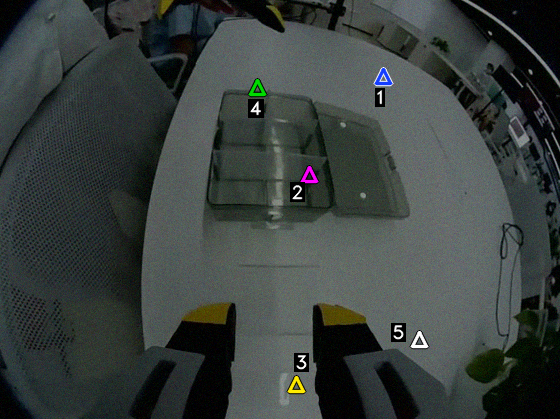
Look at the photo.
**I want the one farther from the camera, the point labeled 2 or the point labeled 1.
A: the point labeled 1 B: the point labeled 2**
A

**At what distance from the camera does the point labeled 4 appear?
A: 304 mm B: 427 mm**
A

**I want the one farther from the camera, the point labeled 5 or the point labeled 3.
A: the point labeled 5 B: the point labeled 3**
A

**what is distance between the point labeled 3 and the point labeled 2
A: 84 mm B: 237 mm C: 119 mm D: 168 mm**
B

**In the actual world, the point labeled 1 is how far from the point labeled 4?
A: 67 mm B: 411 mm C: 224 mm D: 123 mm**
B

